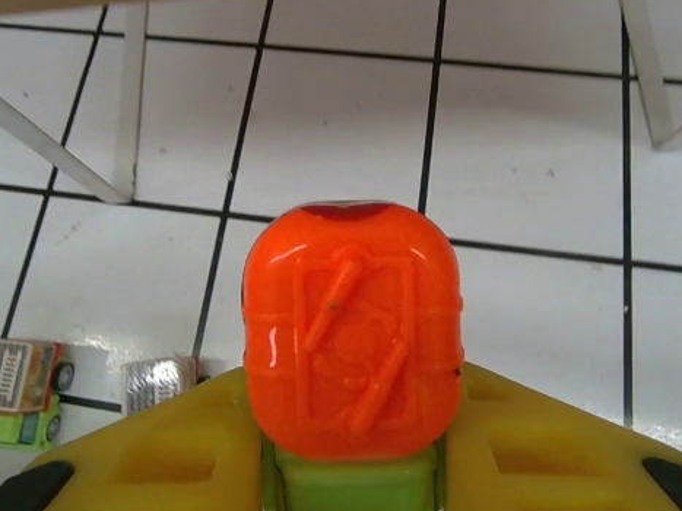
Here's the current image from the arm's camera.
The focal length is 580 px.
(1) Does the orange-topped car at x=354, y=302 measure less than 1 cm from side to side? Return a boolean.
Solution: False
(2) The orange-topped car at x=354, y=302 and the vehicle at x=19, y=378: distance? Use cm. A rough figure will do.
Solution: About 24 cm.
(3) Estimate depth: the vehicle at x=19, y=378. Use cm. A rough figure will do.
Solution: About 24 cm.
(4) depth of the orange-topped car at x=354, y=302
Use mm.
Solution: About 64 mm.
